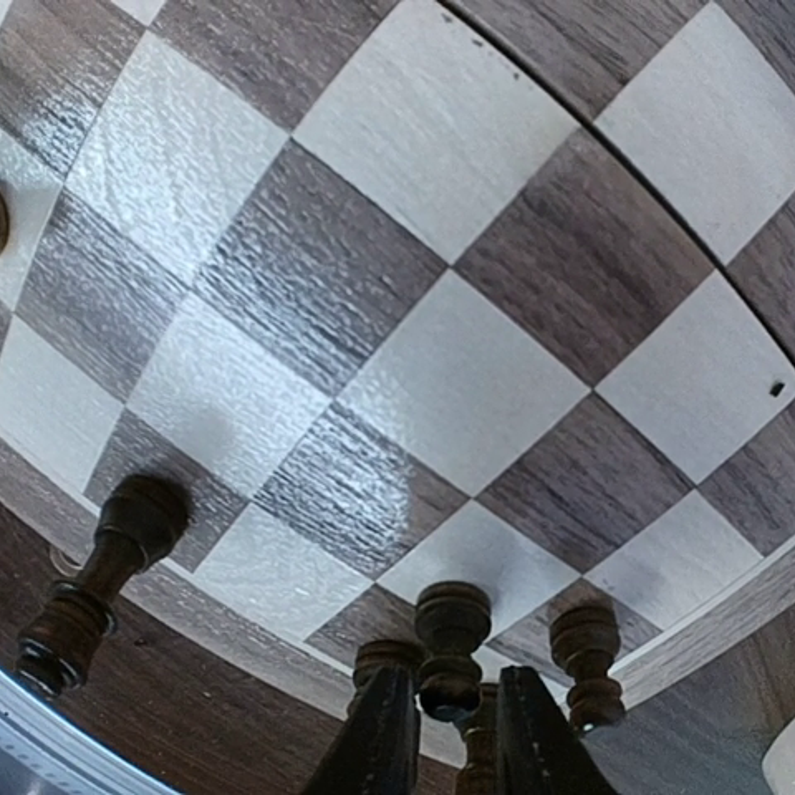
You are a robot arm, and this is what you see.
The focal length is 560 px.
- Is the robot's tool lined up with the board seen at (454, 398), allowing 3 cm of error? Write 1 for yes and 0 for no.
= 0
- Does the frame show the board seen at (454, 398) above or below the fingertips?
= above
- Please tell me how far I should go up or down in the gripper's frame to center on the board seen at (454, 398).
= up 4.9 cm
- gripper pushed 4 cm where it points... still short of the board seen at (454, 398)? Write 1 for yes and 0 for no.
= 0
